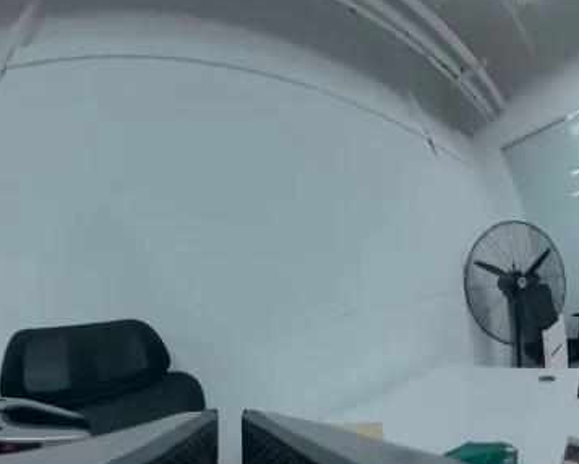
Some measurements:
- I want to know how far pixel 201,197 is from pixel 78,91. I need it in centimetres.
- Close to 65.2 centimetres.
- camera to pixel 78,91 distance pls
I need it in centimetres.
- Its depth is about 68.7 centimetres.
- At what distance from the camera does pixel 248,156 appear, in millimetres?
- It's 945 millimetres away.
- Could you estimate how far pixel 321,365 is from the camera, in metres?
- 0.789 metres.
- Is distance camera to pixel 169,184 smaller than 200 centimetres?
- Yes.
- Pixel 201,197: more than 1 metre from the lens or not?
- No.
